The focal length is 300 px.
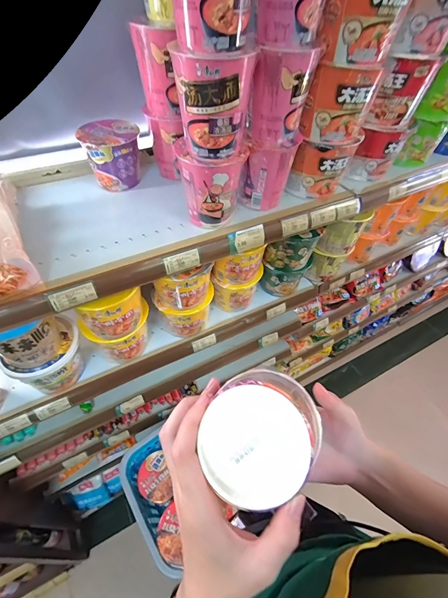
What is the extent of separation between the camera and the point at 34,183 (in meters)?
0.574

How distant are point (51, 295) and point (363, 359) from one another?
5.843 feet

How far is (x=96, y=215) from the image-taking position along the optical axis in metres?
0.536

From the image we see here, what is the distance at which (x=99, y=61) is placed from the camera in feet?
1.644

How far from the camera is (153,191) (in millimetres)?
593

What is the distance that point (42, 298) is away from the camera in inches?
16.17

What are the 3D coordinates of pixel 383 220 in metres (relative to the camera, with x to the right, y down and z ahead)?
(0.400, -0.197, 0.766)

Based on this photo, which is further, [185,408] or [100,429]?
[100,429]

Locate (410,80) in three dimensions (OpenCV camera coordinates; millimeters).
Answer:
(311, -364, 507)

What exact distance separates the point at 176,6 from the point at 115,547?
58.50 inches

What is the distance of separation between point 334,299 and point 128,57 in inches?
33.93

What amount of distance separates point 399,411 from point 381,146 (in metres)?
1.395

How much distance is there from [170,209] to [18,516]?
0.863m

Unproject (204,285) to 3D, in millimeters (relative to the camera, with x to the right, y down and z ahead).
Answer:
(-38, -26, 603)

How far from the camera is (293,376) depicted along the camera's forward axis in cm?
135.5

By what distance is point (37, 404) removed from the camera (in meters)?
0.583

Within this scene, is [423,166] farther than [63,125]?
Yes

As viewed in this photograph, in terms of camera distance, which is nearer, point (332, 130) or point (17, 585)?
point (332, 130)

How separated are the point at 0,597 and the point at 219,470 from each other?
1185 mm

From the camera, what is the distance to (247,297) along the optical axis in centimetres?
72.0

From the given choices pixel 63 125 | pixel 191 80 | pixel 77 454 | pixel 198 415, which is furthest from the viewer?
pixel 77 454

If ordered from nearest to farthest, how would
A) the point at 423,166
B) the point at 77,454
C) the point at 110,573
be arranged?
the point at 423,166 → the point at 77,454 → the point at 110,573

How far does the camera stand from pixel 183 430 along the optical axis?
21.6cm
